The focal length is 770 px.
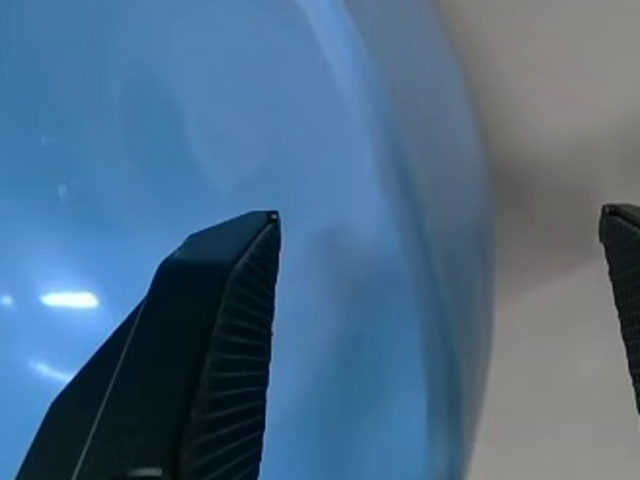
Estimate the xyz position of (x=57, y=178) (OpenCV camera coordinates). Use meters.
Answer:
(-0.050, -0.012, 0.149)

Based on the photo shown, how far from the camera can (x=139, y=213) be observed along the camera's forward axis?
5.78 inches

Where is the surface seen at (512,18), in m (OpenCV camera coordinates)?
(0.027, -0.031, 0.105)

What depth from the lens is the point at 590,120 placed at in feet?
0.344

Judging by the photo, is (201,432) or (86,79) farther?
(86,79)

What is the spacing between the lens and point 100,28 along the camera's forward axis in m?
0.130

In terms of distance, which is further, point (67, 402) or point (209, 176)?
point (209, 176)

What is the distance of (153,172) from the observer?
14.0 centimetres

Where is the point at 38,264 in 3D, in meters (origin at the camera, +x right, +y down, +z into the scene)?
(-0.056, 0.005, 0.159)

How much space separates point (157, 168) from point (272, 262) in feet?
0.177

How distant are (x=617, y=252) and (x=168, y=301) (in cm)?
5.8

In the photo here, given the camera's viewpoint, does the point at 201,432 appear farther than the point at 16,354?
No

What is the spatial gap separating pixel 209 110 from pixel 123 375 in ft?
0.217

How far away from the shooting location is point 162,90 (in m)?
0.129

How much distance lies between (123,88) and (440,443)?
0.277ft

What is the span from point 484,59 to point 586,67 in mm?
14

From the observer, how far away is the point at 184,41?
12.2 centimetres

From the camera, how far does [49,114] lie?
0.142 meters

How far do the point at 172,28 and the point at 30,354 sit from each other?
78mm

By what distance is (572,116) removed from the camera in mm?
106

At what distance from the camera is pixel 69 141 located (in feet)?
0.471
